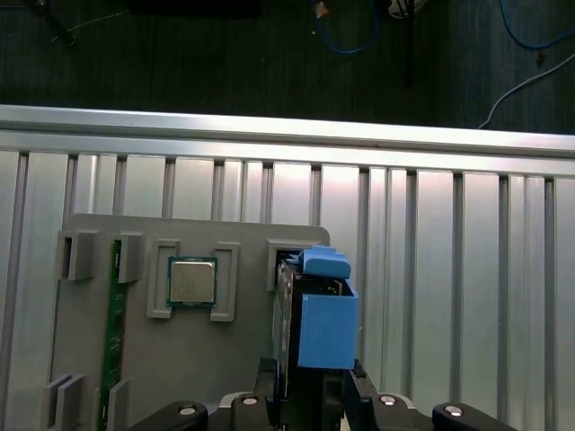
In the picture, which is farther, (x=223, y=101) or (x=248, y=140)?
(x=223, y=101)

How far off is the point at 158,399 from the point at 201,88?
40.33 inches

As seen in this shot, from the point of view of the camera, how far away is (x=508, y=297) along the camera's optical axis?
288mm

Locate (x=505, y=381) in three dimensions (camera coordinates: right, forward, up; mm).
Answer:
(176, 284, -131)

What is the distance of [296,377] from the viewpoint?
127 millimetres

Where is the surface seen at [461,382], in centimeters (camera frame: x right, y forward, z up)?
(13.9, 28.2, -13.0)

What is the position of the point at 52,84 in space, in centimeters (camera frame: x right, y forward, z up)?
(-74.0, 110.5, 42.4)

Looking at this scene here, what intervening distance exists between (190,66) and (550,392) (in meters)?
1.16

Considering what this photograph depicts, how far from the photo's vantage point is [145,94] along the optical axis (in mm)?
1108

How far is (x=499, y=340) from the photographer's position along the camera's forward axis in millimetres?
286

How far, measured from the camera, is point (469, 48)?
3.787 ft

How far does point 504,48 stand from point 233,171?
127.4 centimetres

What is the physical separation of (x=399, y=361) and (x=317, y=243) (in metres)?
0.12

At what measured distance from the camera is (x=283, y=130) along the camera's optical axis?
0.29 metres

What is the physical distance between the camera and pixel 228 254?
0.872 ft

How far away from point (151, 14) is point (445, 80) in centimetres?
96.8

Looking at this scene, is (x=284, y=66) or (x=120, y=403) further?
(x=284, y=66)

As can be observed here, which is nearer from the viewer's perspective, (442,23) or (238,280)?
(238,280)

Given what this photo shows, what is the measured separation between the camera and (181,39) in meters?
1.12

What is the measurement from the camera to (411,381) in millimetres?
281

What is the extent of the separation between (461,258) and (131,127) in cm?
28.7

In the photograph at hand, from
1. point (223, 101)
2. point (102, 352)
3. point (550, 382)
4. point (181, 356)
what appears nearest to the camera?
point (102, 352)

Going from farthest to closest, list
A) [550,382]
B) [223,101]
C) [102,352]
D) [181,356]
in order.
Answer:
[223,101], [550,382], [181,356], [102,352]
